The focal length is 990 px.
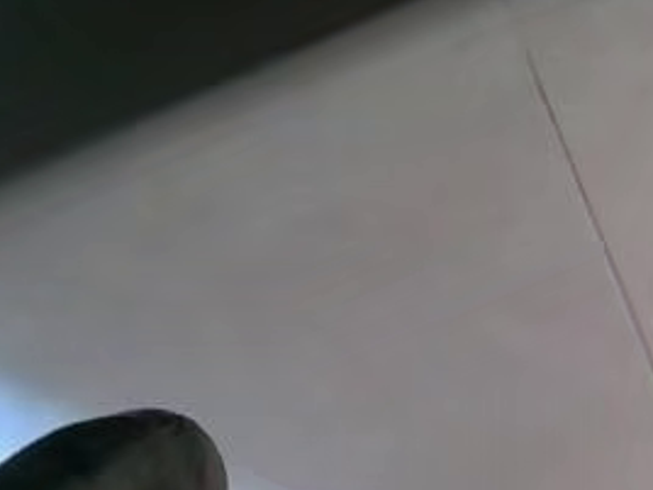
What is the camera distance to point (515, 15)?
27.40 inches

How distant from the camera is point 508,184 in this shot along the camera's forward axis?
0.671 metres

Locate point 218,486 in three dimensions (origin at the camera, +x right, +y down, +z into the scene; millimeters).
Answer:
(-12, 27, 107)

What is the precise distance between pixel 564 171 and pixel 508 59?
0.091 metres

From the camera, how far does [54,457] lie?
8.2 cm

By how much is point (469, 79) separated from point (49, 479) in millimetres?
644

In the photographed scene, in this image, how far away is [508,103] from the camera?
0.684 m

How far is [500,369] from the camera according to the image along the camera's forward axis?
64.2cm

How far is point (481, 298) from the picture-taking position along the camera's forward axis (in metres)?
0.657

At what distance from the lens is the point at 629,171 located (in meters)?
0.653

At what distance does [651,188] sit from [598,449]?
179mm

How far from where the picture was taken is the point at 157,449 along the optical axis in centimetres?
9.3

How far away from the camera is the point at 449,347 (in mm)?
654

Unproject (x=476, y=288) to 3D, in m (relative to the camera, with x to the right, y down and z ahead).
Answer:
(0.102, 0.030, 0.659)

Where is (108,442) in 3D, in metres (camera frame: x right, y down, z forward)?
(-0.019, 0.017, 0.087)
